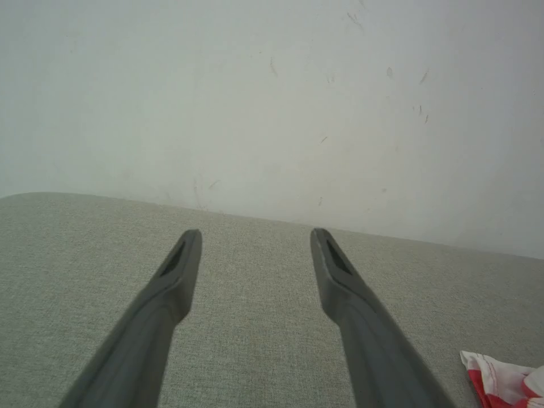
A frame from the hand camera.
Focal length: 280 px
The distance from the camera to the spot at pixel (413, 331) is 10.7 in.
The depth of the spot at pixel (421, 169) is 22.6 in.
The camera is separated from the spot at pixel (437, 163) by 22.3 in.
